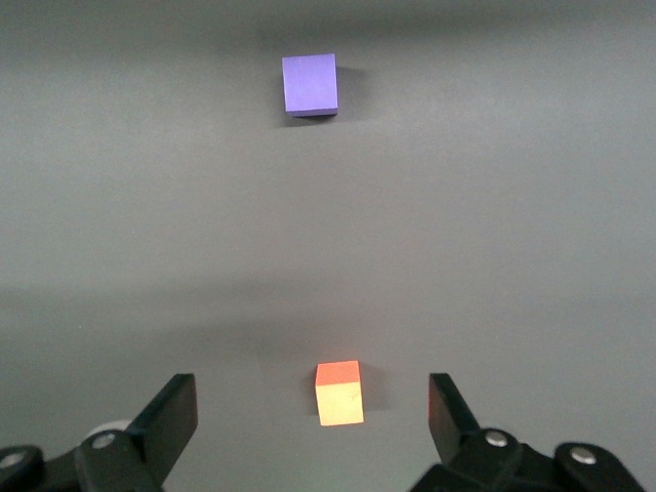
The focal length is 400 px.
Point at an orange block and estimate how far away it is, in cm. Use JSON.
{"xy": [339, 392], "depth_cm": 54.3}
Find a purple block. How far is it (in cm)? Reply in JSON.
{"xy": [309, 84], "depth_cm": 46.3}
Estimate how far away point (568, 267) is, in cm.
55.5
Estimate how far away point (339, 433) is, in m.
0.617
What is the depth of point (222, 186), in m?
0.542
